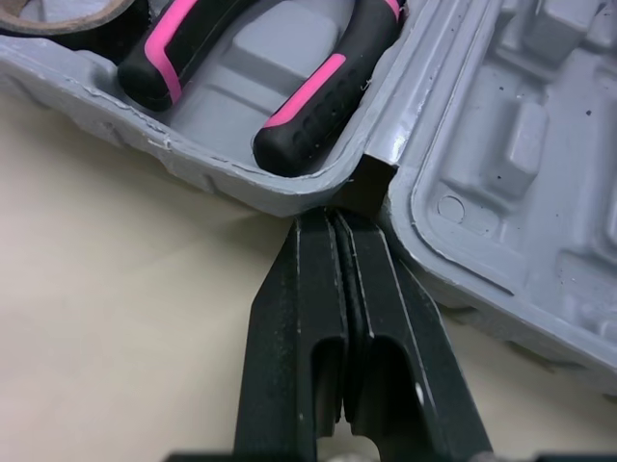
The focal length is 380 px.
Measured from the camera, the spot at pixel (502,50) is 11.7 centimeters away.
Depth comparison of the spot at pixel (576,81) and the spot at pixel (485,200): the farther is the spot at pixel (576,81).
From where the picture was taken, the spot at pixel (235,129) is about 9.8 centimeters away.
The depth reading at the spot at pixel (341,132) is 8.5 centimeters.
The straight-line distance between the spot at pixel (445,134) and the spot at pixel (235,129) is 5.2 centimeters.
